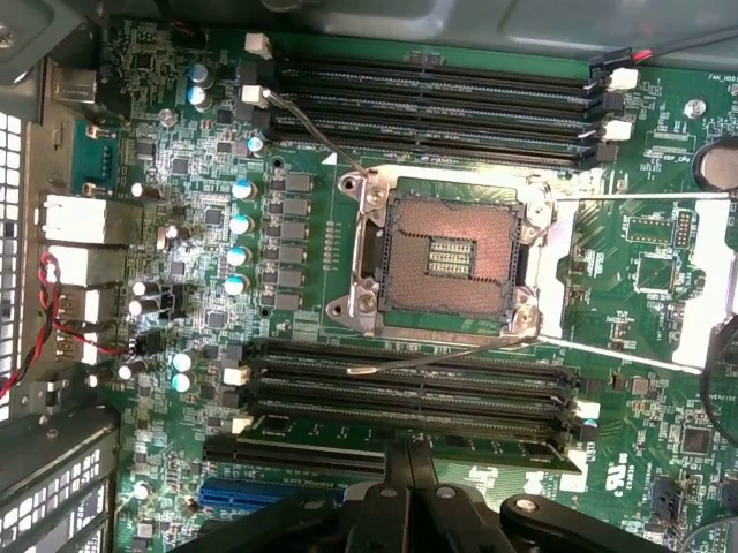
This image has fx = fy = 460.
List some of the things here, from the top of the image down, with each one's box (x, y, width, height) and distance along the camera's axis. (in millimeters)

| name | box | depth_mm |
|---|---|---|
| green computer motherboard | [74, 21, 664, 531] | 207 |
| red and black wire | [632, 25, 106, 40] | 175 |
| black RAM slot | [283, 56, 305, 42] | 194 |
| silver capacitor | [188, 63, 26, 27] | 191 |
| black RAM slot | [278, 74, 323, 44] | 194 |
| black RAM slot | [279, 81, 306, 43] | 195 |
| silver capacitor | [187, 85, 26, 27] | 192 |
| black RAM slot | [289, 94, 307, 44] | 196 |
| black RAM slot | [301, 103, 296, 43] | 195 |
| black RAM slot | [277, 128, 303, 41] | 196 |
| CPU socket | [326, 165, 247, 181] | 200 |
| red and black wire | [0, 252, 121, 147] | 182 |
| black RAM slot | [239, 339, 339, 47] | 201 |
| black RAM slot | [250, 361, 321, 43] | 202 |
| black RAM slot | [251, 379, 312, 43] | 203 |
| black RAM slot | [248, 402, 319, 46] | 207 |
| black RAM slot | [203, 435, 181, 42] | 200 |
| blue PCIe slot | [198, 478, 144, 32] | 200 |

